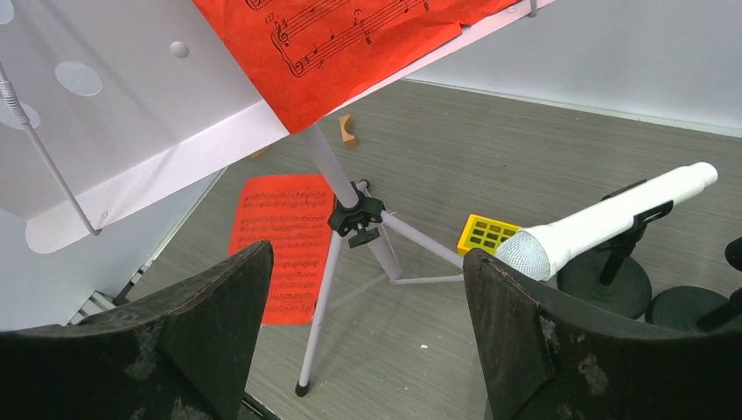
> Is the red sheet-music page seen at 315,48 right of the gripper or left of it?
Left
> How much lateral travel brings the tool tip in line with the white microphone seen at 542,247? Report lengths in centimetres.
Right by 14.6 cm
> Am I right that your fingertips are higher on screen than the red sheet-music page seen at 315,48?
No
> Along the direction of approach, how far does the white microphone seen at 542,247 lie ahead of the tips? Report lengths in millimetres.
Roughly 99 mm
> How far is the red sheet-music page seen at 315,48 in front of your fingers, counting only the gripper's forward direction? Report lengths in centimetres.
Roughly 10.0 cm
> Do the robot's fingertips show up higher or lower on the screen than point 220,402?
Higher
